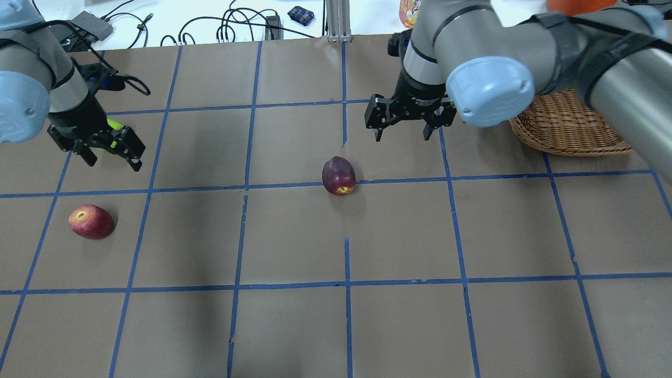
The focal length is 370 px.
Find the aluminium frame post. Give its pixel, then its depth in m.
(337, 11), 0.973 m
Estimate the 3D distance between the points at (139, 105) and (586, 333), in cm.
119.7
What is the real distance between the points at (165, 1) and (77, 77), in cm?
93.7
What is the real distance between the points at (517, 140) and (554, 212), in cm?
19.3
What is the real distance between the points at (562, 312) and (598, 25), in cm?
58.8
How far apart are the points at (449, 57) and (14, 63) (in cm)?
48.9
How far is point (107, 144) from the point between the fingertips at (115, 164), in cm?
8.1
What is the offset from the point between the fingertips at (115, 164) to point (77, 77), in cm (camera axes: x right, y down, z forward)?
4.2, -11.9, -16.3
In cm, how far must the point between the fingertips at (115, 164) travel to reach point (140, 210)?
20.9
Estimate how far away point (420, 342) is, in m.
0.73
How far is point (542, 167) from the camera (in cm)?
87.2
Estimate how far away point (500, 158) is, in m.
0.89
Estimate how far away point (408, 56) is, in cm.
50.5
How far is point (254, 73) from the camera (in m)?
1.04
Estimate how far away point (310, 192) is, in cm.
87.4
